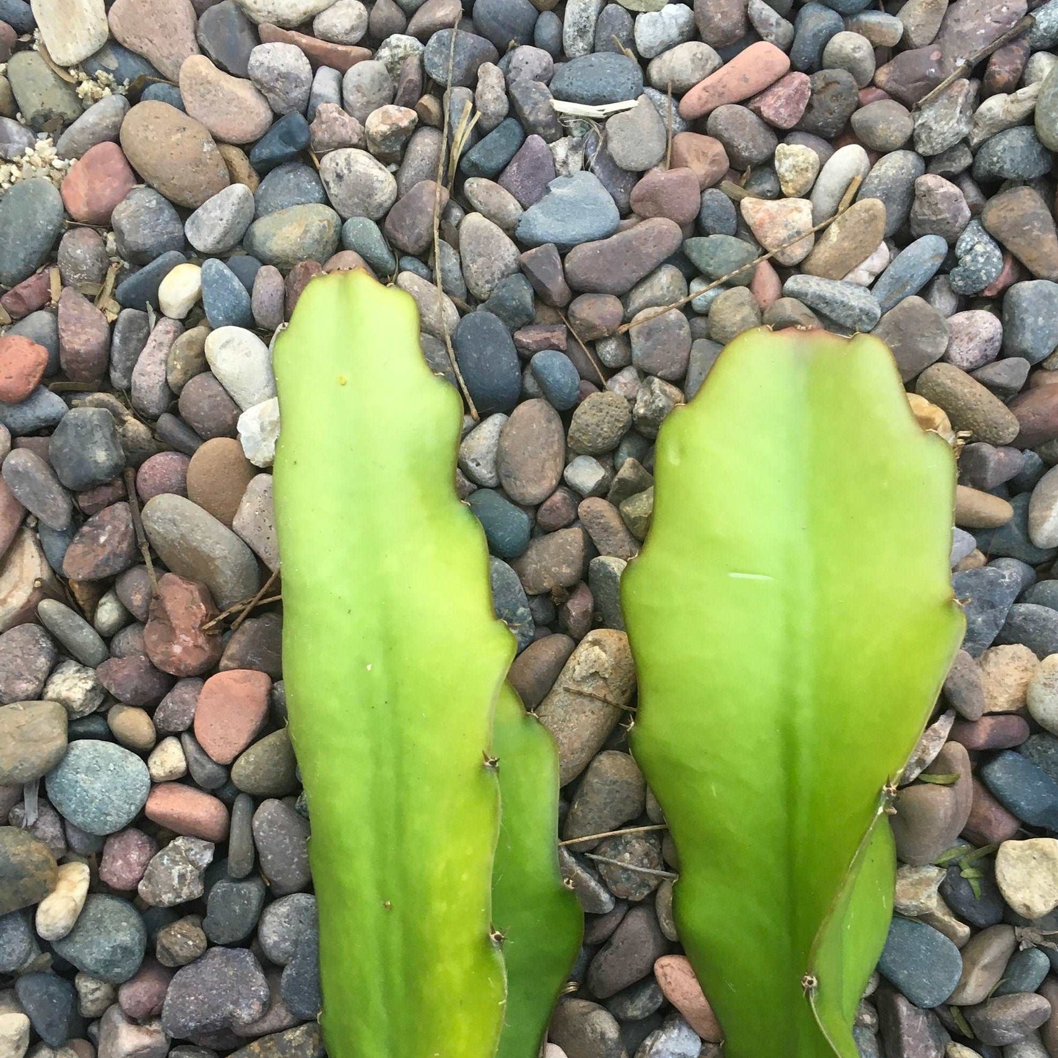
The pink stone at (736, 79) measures 1.1 cm across.
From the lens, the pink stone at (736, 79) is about 36.6 cm away.
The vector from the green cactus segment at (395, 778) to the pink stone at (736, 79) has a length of 22.0 cm.
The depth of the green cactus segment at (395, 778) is 28.9 cm.
